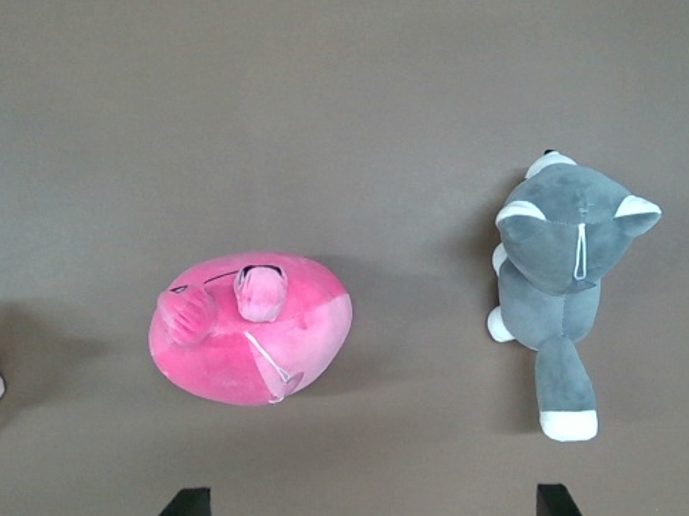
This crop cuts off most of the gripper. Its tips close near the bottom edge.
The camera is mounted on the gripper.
Prompt: Which way is the pink toy near (251, 324) from the gripper, left or right?
Response: Left, that's it.

Prompt: If we only count the gripper's forward direction, how far is the pink toy near (251, 324) from the fingertips?
Response: Estimated 0.296m.

Prompt: on the wrist cam picture how far up or down is the pink toy near (251, 324) from where the fingers aim
Response: Offset is 0.001m up.

